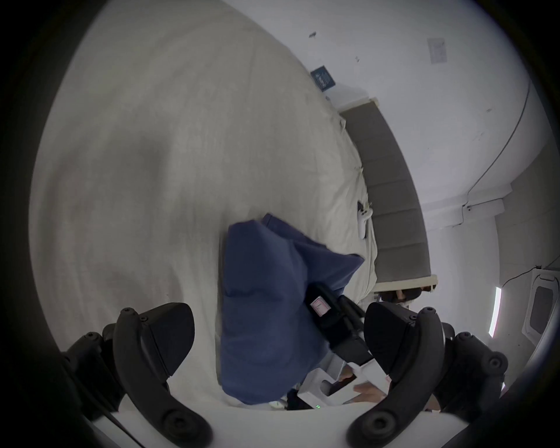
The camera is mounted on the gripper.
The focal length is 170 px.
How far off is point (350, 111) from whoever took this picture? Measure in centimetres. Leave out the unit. 88.7
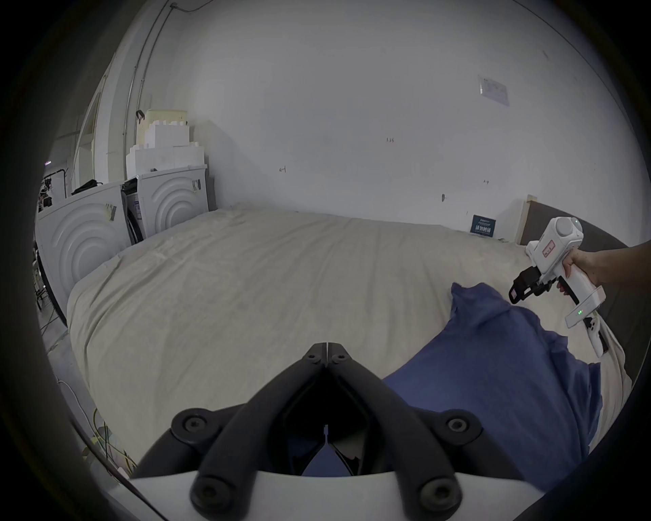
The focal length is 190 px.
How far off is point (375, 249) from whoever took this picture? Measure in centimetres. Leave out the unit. 61.0
